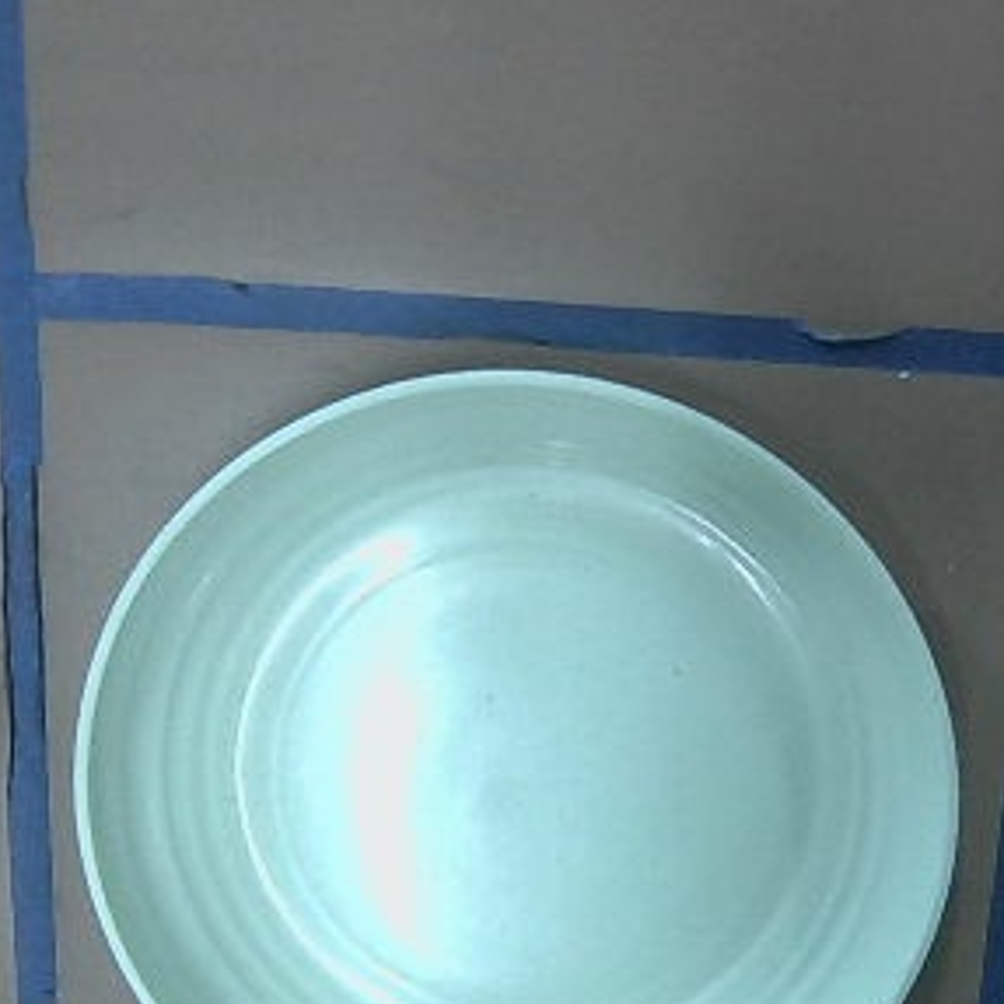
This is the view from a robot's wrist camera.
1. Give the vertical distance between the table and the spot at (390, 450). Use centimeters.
1.7 cm.
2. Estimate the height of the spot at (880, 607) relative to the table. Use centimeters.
2.2 cm.
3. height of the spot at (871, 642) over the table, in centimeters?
1.8 cm.
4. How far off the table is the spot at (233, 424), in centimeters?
0.0 cm.
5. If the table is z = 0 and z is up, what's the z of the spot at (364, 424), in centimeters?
2.2 cm.
